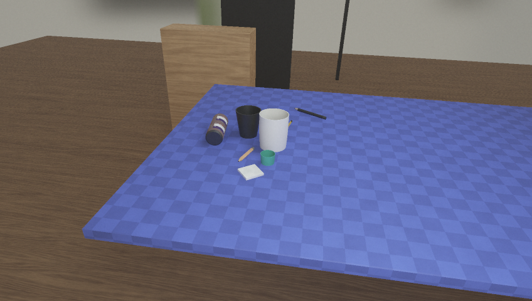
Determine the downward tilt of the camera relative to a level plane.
around 29 degrees
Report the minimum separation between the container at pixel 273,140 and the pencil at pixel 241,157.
around 0.023 m
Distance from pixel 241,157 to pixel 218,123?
around 0.164 m
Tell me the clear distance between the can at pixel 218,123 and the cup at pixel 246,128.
around 0.038 m
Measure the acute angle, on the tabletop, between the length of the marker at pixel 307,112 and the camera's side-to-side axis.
around 39 degrees
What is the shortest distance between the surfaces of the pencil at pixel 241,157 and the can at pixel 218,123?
around 0.089 m
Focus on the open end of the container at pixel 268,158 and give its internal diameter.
around 0.039 m
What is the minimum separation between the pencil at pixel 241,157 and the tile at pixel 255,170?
around 0.033 m
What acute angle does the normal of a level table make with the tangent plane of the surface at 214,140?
around 0 degrees
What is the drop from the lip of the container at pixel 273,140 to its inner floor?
around 0.099 m
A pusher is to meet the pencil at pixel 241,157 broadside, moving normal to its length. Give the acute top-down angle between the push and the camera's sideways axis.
around 26 degrees
